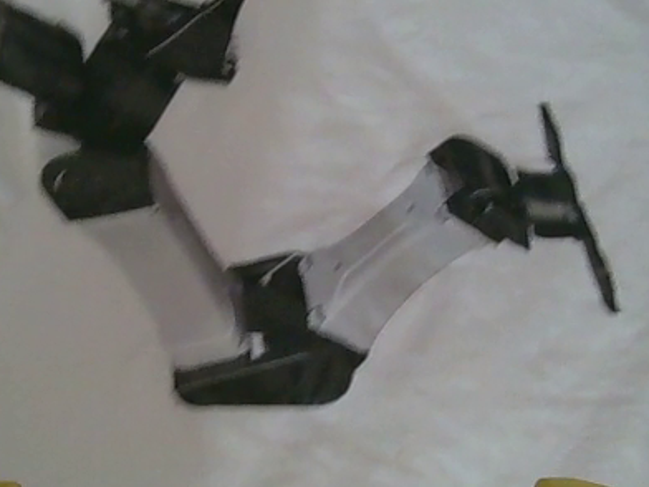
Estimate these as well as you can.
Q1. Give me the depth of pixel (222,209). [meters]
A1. roughly 0.262 metres

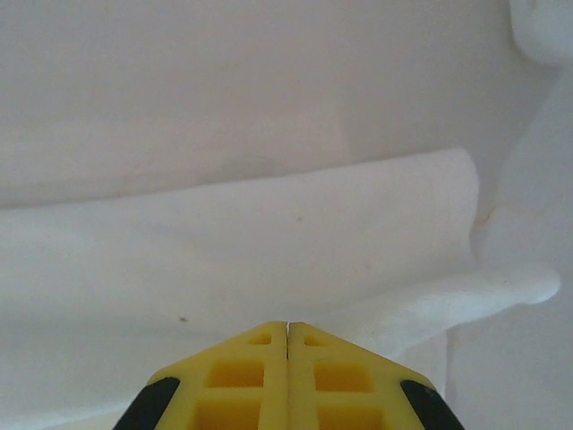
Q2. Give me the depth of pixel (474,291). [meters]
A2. roughly 0.141 metres

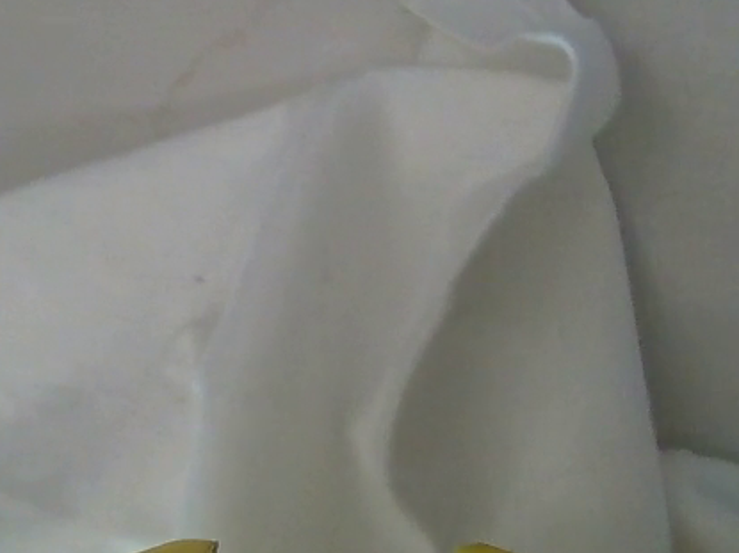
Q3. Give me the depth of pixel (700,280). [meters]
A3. roughly 0.120 metres

